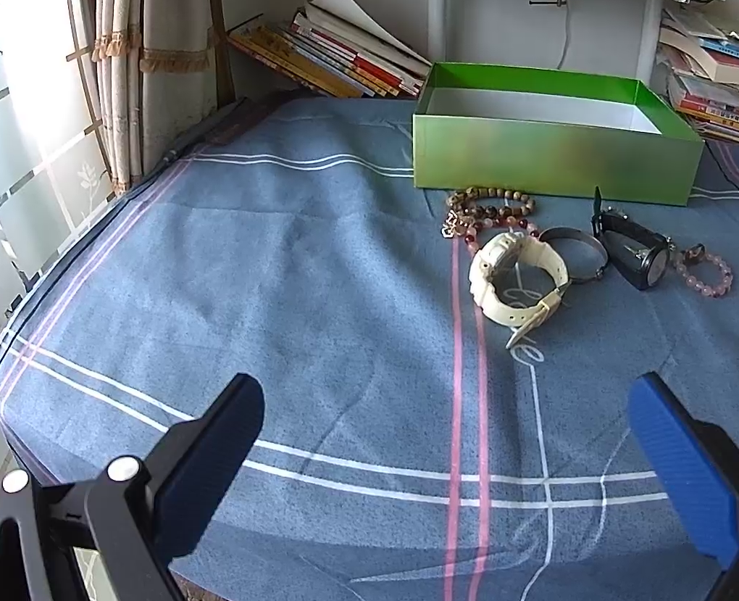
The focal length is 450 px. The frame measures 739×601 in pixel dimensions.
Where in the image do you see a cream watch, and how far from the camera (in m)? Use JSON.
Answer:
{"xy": [515, 277], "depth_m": 0.301}

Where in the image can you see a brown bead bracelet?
(490, 209)

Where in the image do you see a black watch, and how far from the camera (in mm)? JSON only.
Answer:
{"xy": [636, 249], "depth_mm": 277}

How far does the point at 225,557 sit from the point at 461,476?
0.127m

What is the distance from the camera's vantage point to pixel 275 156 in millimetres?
479

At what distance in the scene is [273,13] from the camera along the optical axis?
0.659m

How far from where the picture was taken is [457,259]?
325 millimetres

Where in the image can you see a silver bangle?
(578, 251)

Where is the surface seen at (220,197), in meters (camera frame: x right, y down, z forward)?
(-0.154, -0.100, 0.429)

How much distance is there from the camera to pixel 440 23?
22.65 inches

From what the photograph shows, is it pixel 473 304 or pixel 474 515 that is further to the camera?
pixel 473 304

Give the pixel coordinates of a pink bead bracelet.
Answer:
[705, 272]

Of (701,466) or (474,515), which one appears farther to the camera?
(474,515)

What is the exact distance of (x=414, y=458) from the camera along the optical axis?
0.707 ft

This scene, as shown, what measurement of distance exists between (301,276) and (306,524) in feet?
0.601

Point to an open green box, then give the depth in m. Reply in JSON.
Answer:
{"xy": [553, 151], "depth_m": 0.348}

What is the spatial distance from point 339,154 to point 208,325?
0.816ft

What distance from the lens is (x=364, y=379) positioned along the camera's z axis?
0.254 m

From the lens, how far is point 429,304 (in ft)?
0.956

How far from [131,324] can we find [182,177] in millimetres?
230

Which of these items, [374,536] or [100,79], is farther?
[100,79]

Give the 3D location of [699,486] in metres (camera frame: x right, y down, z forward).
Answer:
(0.060, 0.038, 0.062)

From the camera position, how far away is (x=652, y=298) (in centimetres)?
27.3
